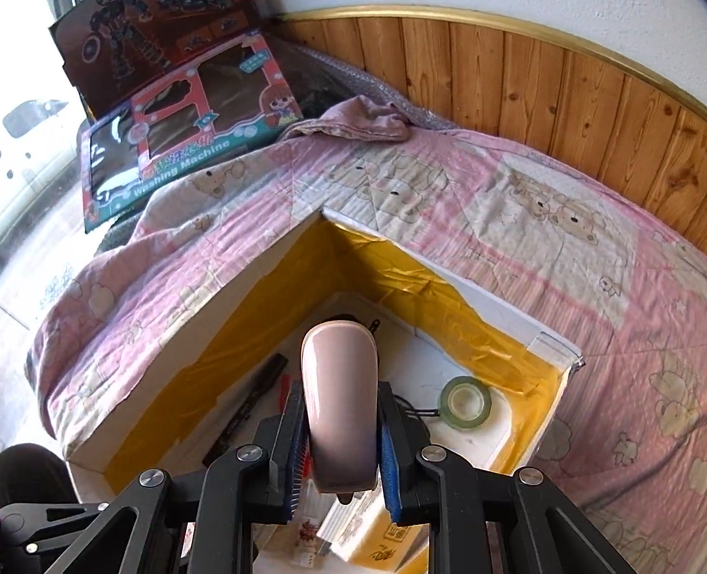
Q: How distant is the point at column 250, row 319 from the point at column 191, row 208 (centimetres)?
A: 32.1 centimetres
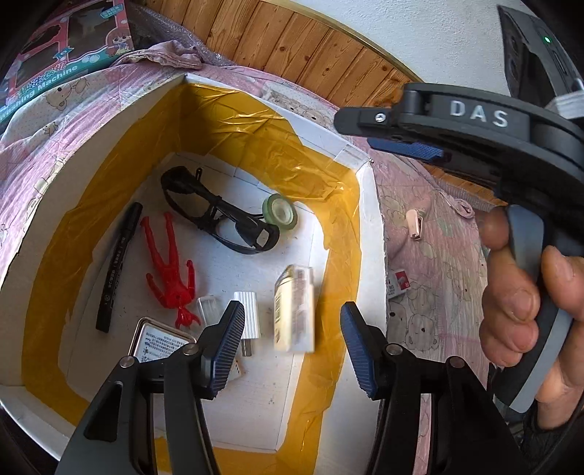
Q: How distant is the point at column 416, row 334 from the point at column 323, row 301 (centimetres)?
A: 22.0 centimetres
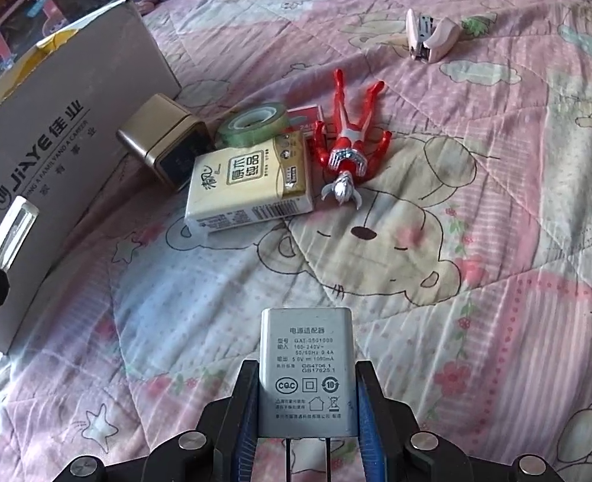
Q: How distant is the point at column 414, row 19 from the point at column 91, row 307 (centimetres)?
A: 35.2 centimetres
